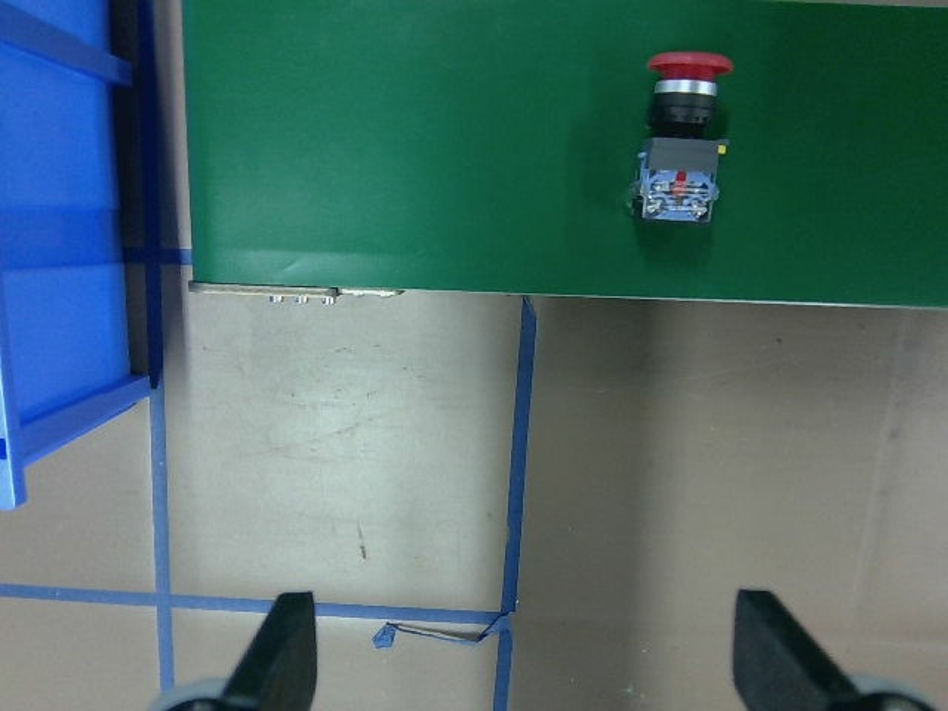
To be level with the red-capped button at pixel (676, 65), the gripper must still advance 19.0 centimeters.
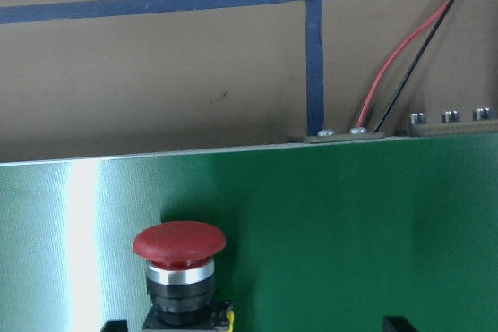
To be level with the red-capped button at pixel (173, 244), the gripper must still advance 1.5 centimeters.
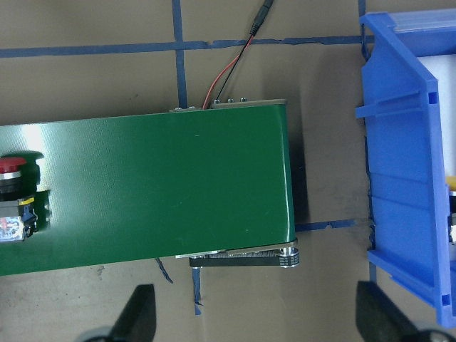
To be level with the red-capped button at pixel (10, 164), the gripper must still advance 16.0 centimeters.
